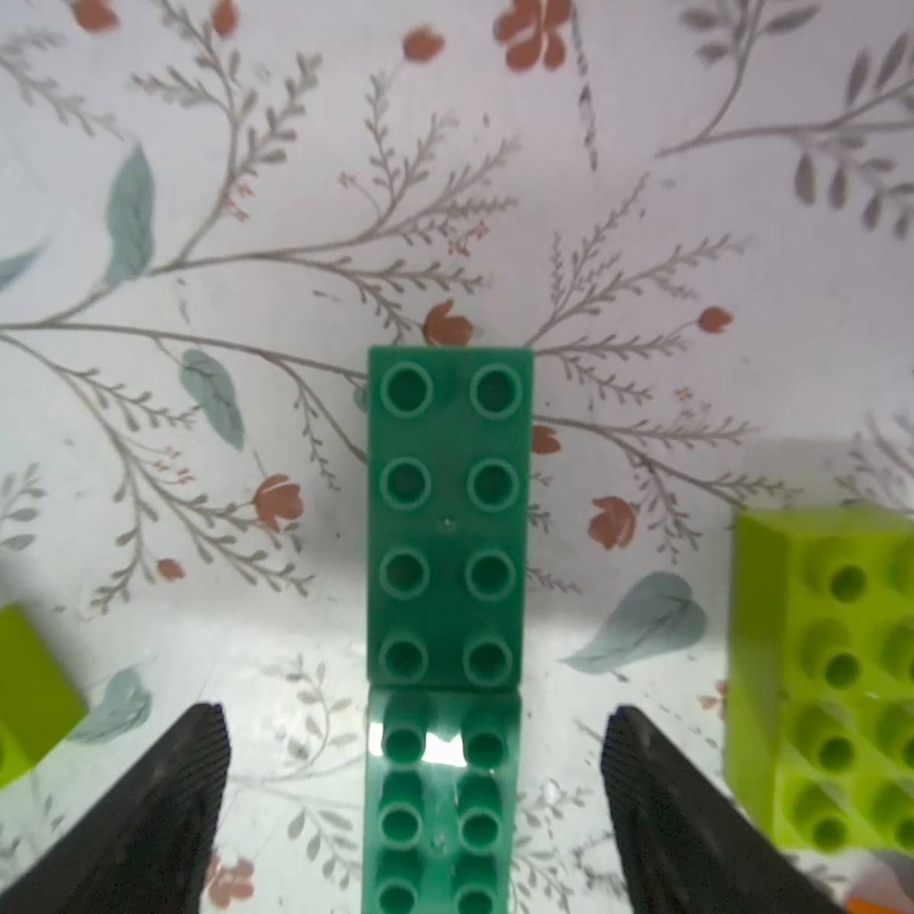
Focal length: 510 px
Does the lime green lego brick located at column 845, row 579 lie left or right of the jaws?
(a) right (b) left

a

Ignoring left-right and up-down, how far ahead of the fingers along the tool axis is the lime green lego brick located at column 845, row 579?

0.016 m

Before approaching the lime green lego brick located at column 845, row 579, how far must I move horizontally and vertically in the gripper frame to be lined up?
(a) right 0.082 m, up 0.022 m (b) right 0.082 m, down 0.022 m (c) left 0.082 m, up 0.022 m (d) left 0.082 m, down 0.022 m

a

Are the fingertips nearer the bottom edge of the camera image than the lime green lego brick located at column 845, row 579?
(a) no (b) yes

b

